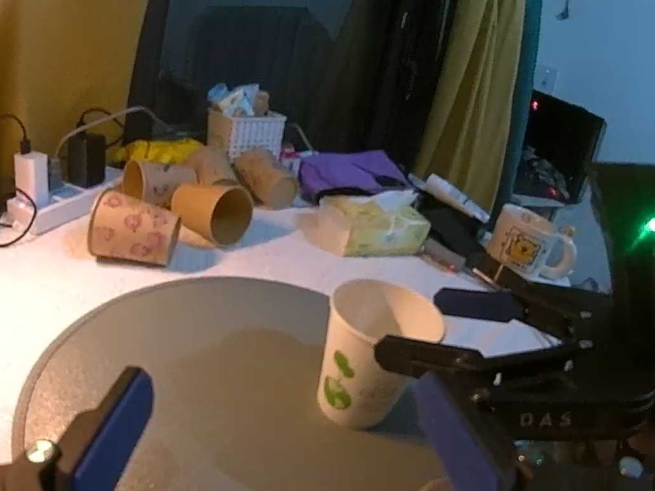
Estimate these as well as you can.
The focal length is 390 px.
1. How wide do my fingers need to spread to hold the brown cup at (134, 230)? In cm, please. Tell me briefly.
Side to side, the width of the brown cup at (134, 230) is about 5.9 centimetres.
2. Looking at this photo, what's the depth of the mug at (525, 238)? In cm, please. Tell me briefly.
The mug at (525, 238) is at a depth of 46.5 centimetres.
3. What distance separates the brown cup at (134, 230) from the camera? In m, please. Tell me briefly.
The range from the camera to the brown cup at (134, 230) is 0.342 metres.
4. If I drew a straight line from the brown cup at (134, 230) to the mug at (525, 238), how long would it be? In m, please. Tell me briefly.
distance from the brown cup at (134, 230) to the mug at (525, 238) is roughly 0.491 metres
